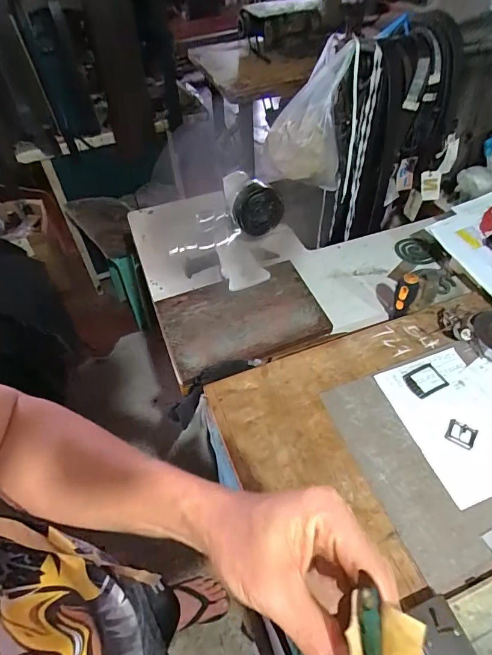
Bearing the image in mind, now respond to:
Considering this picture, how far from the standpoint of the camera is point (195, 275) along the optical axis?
86.8cm

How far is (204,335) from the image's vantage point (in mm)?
730

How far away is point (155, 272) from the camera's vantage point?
928 millimetres

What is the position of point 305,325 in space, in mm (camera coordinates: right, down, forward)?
(106, -4, 743)

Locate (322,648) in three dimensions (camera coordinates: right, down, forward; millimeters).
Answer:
(38, 161, 208)

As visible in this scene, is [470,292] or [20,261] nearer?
[470,292]

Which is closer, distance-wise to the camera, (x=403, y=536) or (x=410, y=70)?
(x=403, y=536)

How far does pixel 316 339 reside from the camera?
2.402 ft

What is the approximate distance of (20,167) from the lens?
1.501 metres

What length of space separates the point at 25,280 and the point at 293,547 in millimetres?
1056

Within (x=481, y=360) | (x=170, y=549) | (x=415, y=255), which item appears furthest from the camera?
(x=170, y=549)

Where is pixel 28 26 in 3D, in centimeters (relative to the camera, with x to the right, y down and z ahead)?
(-65.7, -90.9, 125.8)

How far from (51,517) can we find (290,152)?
80.2cm

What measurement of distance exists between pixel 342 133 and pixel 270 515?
2.896 ft

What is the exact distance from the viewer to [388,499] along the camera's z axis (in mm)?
543

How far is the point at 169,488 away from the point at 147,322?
1.542m

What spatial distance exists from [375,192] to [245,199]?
546mm

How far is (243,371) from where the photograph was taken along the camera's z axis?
0.664m

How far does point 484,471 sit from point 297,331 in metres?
0.344

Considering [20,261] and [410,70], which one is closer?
[410,70]

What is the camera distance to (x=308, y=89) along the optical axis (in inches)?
33.72

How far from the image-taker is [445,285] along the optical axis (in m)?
0.794

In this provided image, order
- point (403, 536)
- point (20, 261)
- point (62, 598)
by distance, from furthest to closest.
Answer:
point (20, 261), point (403, 536), point (62, 598)
